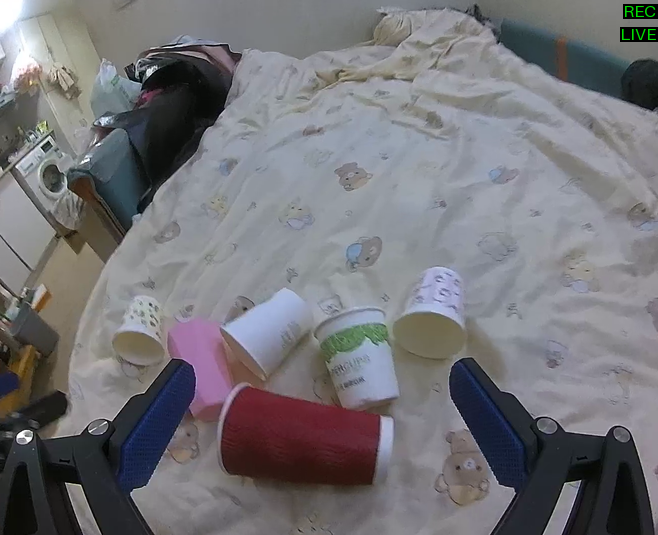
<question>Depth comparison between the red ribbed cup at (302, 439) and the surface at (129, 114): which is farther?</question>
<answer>The farther one is the surface at (129, 114).</answer>
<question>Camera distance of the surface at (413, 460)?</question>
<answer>Roughly 22.6 centimetres.</answer>
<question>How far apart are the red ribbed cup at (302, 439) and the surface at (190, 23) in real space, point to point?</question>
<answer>It comes to 170.2 centimetres.</answer>
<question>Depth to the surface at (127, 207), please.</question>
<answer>Approximately 55.3 centimetres.</answer>
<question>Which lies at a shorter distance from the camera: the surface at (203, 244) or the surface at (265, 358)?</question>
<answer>The surface at (265, 358) is nearer the lens.</answer>
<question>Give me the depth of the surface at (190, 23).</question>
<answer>The camera is 104.6 centimetres from the surface at (190, 23).</answer>
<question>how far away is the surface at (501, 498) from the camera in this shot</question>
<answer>About 17.4 centimetres from the camera.</answer>
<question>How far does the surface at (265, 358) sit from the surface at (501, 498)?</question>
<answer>Somewhere around 25.3 centimetres.</answer>
